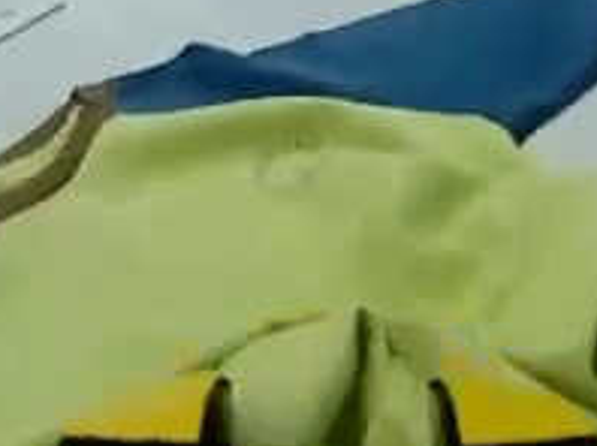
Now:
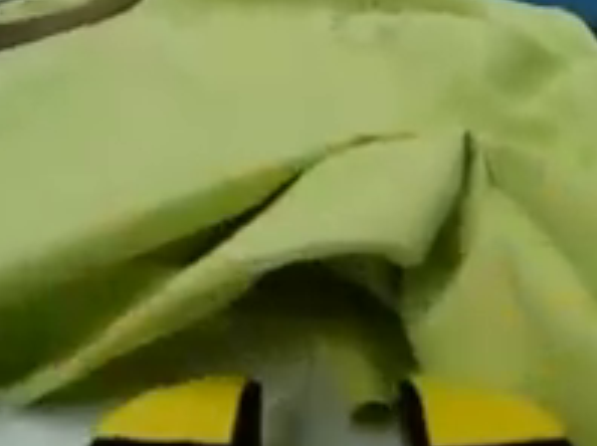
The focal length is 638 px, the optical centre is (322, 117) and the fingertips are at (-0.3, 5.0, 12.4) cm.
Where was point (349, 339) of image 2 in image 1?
out of view
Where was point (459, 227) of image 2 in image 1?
[360, 406]
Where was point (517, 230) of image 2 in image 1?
[414, 405]
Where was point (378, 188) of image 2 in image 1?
[286, 378]
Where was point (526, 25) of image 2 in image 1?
[441, 147]
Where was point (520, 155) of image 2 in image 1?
[418, 326]
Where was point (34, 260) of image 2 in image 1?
out of view
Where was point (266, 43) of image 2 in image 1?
[195, 203]
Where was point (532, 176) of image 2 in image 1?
[429, 346]
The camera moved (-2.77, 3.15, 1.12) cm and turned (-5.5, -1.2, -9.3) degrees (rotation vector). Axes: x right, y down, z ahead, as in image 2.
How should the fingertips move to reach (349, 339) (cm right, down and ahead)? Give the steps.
Match in image 1: out of view, so can't triangulate
Depth by eye ≈ 14.4 cm
Right of the camera ≈ 0.6 cm
Down from the camera ≈ 5.2 cm
From the fingertips = (right, down, depth) − fingertips = (0.6, 5.2, 14.4) − (-0.3, 5.0, 12.4) = (0.9, 0.2, 2.0) cm
Between the fingers? no
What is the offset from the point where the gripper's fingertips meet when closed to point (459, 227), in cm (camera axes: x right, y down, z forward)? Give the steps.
Match in image 1: (360, 406)
Lens distortion: noticeable, but triangulation still works here
With the camera's turn undone = (360, 406) rotated by (5.5, 1.2, 9.3) degrees = (331, 339)
Shift in x = 331 − 459 = -128 px
Pixels from centre = 331 − 322 = 9 px
Depth = (focal length × move right − pixels from centre × move ahead) ÷ shift = (638 × (-2.77) − 9 × 1.12) ÷ (-128) = (-1767.26 − 10.08) ÷ (-128) = -1777.34 ÷ (-128) = 13.9 cm
Right of the camera ≈ 3.1 cm
Down from the camera ≈ 2.5 cm
From the fingertips = (right, down, depth) − fingertips = (3.1, 2.5, 13.9) − (-0.3, 5.0, 12.4) = (3.4, -2.5, 1.5) cm
Between the fingers? no
